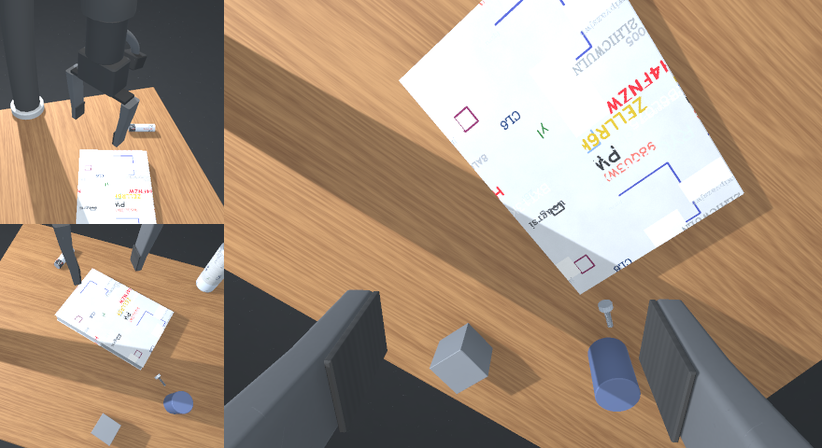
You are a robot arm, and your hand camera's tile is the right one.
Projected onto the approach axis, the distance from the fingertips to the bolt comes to 0.21m.
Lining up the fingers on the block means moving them 0.06m left and 0.19m down.
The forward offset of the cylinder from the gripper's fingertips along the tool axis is 0.17m.
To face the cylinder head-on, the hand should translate 0.09m right and 0.19m down.
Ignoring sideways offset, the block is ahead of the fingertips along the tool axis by 0.19m.
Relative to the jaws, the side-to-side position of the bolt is 0.08m right.
